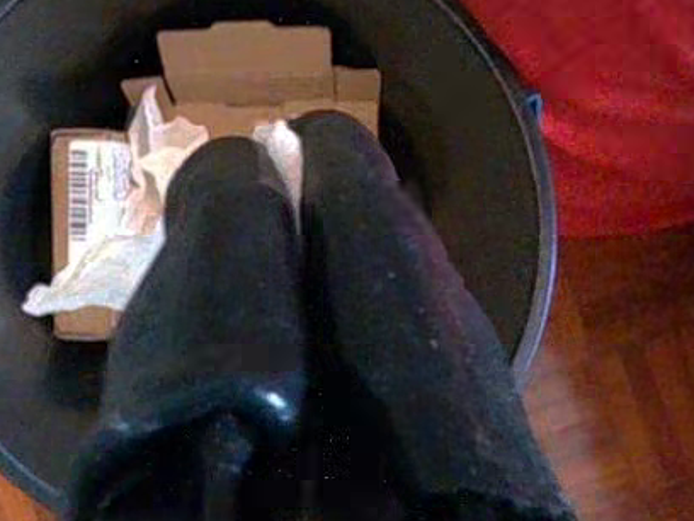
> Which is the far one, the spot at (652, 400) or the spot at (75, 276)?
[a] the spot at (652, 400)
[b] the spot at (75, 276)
a
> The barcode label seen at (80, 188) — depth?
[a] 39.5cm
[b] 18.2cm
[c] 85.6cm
a
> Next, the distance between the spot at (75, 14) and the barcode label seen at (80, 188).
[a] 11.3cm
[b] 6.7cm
a
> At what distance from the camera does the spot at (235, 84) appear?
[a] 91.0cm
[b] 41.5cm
b
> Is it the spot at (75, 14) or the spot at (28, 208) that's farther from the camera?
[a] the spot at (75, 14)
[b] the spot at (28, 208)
b
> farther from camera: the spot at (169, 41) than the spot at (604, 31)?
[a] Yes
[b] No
a
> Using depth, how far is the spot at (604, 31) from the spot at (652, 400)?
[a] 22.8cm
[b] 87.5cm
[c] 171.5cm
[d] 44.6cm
d
